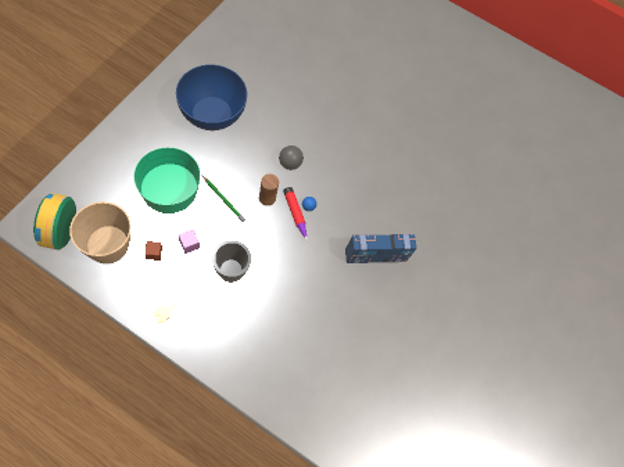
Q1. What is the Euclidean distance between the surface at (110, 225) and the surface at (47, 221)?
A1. 10.8 cm

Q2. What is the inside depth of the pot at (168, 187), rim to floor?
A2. 4.3 cm

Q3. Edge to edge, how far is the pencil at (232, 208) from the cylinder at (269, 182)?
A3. 4.2 cm

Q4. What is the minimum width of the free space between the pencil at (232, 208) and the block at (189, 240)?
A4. 7.6 cm

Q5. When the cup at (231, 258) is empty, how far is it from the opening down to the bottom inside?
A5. 5.1 cm

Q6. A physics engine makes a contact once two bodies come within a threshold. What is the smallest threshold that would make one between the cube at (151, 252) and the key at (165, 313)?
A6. 7.3 cm

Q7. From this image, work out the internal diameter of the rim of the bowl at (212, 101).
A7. 11.9 cm

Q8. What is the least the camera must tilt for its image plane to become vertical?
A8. 65°

